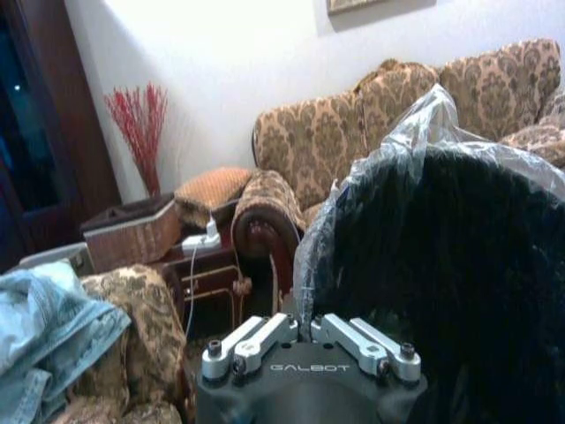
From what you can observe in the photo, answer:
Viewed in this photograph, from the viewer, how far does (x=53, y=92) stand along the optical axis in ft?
5.726

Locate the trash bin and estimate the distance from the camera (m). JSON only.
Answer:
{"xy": [440, 283], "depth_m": 0.272}

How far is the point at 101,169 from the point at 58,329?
1.583 metres

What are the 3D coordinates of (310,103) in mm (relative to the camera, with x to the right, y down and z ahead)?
(163, -557, 1917)

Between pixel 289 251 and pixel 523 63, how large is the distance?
1789 mm

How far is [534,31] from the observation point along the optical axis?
209.5 centimetres

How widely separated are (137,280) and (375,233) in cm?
91.9

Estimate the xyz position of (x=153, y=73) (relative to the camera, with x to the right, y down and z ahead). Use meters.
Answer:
(-0.969, -0.771, 2.081)

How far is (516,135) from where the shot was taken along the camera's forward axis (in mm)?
1711

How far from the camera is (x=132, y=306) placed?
880mm

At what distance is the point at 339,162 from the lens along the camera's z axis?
190.1 cm

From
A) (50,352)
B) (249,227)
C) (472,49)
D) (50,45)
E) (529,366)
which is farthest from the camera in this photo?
(472,49)

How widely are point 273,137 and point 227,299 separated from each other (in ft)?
2.756

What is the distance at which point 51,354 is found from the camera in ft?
2.480

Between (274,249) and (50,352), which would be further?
(274,249)

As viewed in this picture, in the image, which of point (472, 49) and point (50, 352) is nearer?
point (50, 352)

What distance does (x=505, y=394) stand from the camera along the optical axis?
25.3cm

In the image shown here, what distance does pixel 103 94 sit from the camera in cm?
209.4
